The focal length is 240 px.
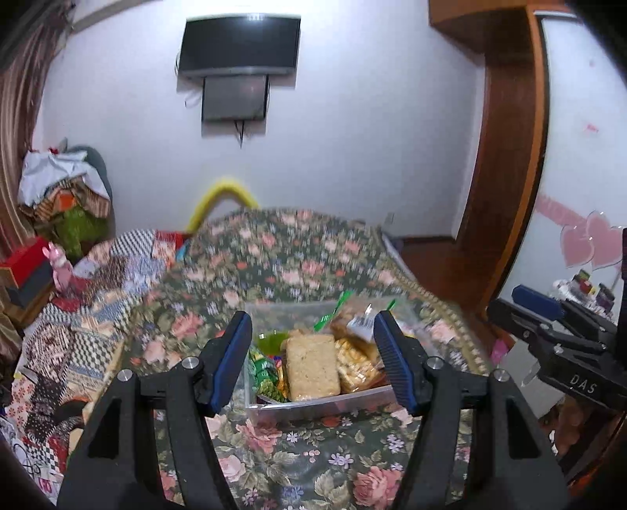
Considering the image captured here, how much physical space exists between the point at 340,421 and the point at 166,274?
21.70 inches

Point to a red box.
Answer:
(24,263)

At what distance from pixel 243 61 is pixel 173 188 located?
3.022 ft

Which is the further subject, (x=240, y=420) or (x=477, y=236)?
(x=477, y=236)

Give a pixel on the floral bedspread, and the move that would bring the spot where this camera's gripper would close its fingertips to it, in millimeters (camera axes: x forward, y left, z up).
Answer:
(298, 259), offset (541, 45, 19)

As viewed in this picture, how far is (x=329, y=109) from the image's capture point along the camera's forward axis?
1.380m

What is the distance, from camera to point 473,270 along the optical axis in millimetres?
1851

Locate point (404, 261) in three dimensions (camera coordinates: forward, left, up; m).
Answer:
(1.867, -0.727, -0.060)

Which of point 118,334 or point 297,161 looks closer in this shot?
point 118,334

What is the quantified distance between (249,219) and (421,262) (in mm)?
1582

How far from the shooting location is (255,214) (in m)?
0.811

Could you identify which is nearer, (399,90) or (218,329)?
(218,329)

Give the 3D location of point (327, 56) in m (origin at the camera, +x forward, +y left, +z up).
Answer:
(1.178, -0.086, 1.281)

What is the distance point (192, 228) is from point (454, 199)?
230.8cm

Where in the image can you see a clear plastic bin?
(314,406)

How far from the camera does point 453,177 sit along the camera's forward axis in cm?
189.7

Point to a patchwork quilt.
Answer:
(98,298)

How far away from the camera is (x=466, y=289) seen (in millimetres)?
1600

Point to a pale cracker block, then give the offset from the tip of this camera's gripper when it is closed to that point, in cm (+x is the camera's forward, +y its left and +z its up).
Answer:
(312, 369), offset (11.0, 0.2, -9.0)

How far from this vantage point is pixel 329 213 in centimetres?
177.8

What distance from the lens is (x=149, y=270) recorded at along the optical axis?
2.688 ft

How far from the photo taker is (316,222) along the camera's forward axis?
33.14 inches
